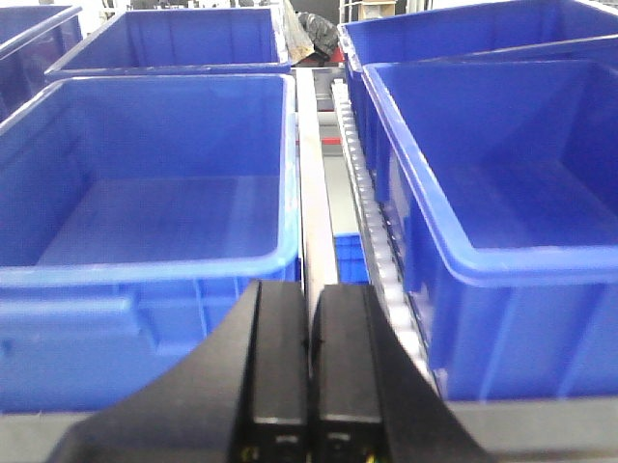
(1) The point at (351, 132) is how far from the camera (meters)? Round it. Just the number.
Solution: 0.95
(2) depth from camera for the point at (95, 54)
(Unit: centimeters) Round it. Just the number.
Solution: 88
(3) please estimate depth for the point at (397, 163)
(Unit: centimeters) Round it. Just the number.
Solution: 55
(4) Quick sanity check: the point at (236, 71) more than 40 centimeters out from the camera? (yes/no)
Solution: Yes
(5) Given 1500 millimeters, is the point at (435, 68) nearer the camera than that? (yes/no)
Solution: Yes
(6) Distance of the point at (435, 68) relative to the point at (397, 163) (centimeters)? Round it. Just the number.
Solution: 23
